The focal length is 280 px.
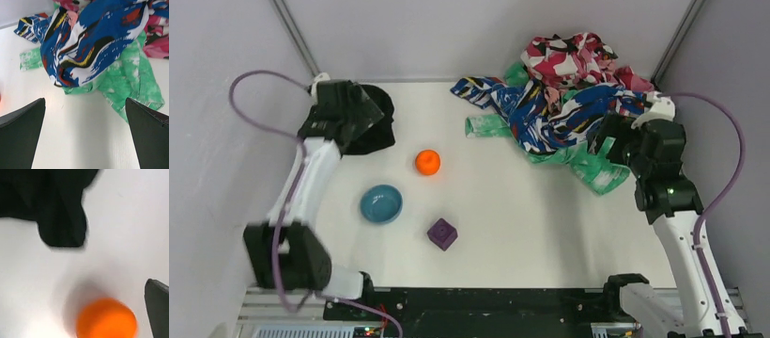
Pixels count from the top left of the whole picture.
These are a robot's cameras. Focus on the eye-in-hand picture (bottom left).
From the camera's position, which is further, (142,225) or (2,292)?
(142,225)

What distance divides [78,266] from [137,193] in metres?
0.13

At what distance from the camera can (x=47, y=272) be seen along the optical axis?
1.138ft

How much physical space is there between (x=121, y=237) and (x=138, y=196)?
63 mm

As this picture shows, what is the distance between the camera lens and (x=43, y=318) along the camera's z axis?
1.138ft

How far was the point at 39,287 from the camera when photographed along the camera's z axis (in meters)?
0.34

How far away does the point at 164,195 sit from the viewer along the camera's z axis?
0.41 metres

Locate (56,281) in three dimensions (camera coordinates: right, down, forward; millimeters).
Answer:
(-35, 35, 352)

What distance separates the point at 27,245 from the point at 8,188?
0.07 m

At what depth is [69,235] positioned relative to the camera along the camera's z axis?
0.27 metres

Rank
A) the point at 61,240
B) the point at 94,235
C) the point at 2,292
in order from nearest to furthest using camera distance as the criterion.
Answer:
the point at 61,240 → the point at 2,292 → the point at 94,235

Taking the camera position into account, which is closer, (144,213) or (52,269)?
(52,269)

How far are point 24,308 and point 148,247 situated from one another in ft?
0.63

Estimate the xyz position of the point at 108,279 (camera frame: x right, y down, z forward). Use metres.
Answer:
(0.032, 0.035, 0.381)

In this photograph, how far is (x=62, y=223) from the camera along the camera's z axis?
0.866 feet

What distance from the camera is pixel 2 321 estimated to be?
1.073 feet

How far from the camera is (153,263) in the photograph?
16.06 inches
